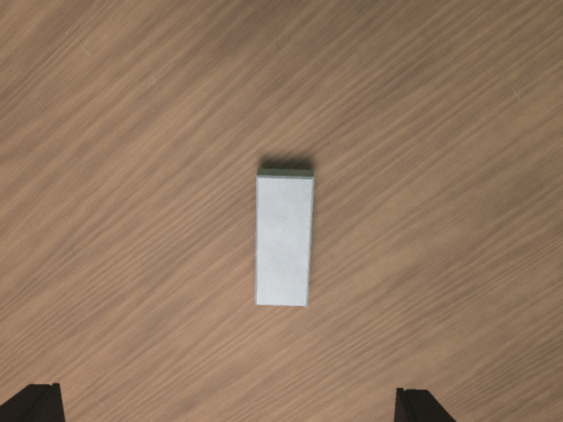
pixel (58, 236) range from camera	32 cm.
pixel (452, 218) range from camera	31 cm.
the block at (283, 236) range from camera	30 cm.
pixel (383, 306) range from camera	34 cm.
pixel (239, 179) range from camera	31 cm.
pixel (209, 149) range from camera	30 cm.
